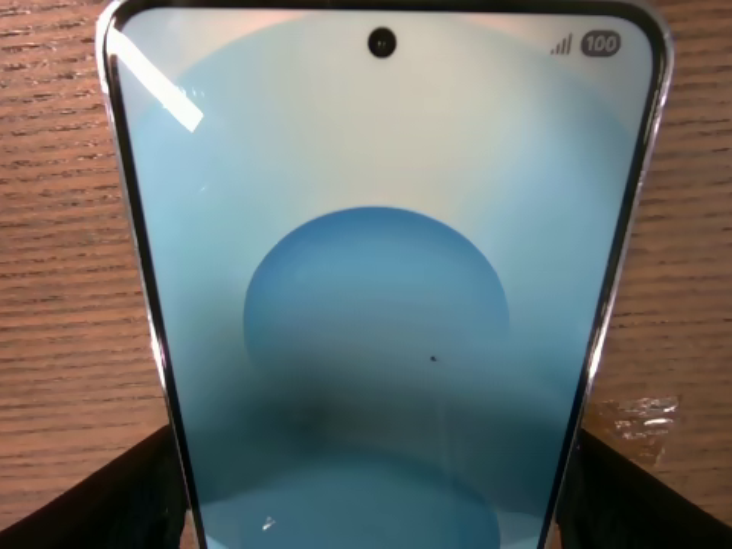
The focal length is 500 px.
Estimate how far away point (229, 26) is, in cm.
6.2
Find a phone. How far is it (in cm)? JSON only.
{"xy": [383, 151], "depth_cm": 6.7}
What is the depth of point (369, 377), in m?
0.082
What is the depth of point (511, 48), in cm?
6.2
